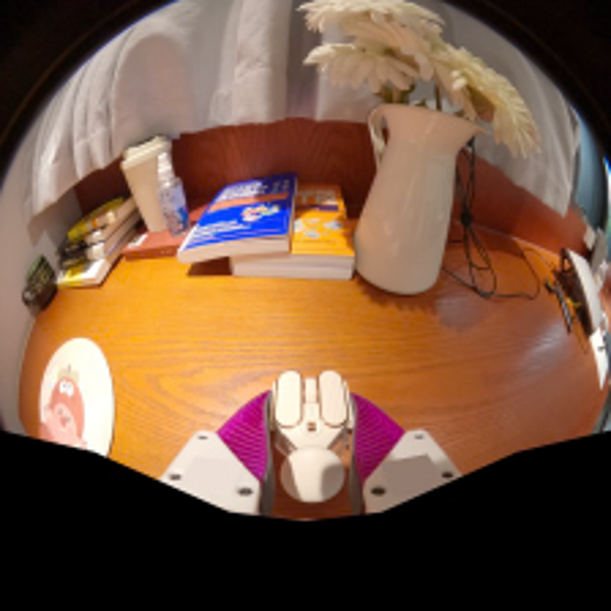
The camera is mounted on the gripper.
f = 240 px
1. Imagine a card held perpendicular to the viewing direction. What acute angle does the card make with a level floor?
40°
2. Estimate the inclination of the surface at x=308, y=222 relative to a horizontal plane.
3°
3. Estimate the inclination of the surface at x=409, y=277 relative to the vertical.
14°
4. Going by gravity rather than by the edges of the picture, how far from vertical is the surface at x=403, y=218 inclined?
14°
